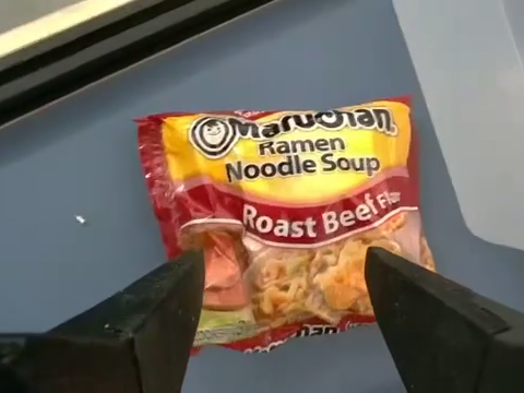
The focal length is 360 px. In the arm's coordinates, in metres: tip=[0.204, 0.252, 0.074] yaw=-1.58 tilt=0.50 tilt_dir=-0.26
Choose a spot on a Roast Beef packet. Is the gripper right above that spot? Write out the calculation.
Roast Beef packet: pixel (284, 219)
Going straight down, the gripper lands at: (269, 258)
Error right in the picture ≈ 0.006 m
Error up in the picture ≈ 0.015 m
Picture right, in the arm's axes = (cos(yaw), sin(yaw)) = (cos(-1.58), sin(-1.58)) = (-0.009, -1.000)
Picture up, in the arm's axes = (-sin(yaw), cos(yaw)) = (1.000, -0.009)
Move = error right × picture right + error up × picture up = 0.006 × (-0.009, -1.000) + 0.015 × (1.000, -0.009) = (0.015, -0.006) m
Target = tip + move = (0.204, 0.252) + (0.015, -0.006) = (0.219, 0.246) m
Distance to move = √(0.015² + (-0.006)²) = 0.016 m
Lined up (within 0.02 m)? 0.016 < 0.02, so yes
